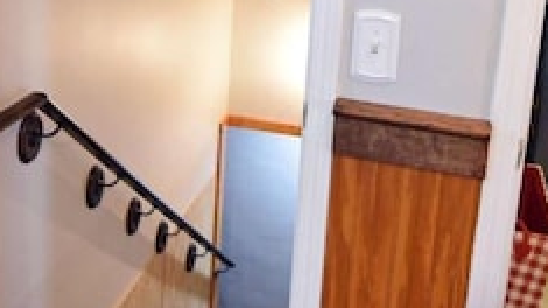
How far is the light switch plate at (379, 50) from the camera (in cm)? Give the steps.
Opposite edges: (376, 9), (376, 81)
Physical size: about 13.1 cm
Apparent size = 81 - 9 = 72 px
Focal length: about 800 px
Depth = focal length * physical size / apparent size = 800 * 13.1 / 72 = 145.6 cm
